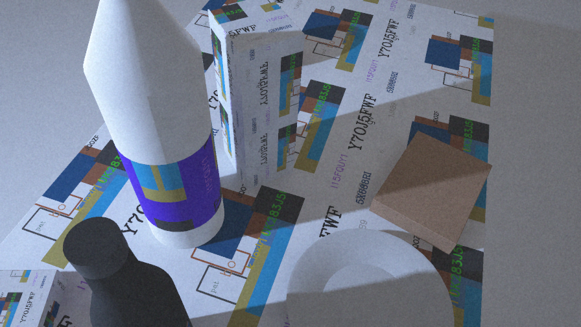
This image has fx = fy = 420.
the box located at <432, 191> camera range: 51.4 centimetres
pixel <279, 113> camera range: 45.3 centimetres
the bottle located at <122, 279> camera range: 24.6 centimetres
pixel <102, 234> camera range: 23.1 centimetres
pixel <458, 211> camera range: 49.8 centimetres
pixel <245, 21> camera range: 39.5 centimetres
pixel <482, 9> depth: 214.0 centimetres
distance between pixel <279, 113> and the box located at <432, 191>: 21.4 centimetres
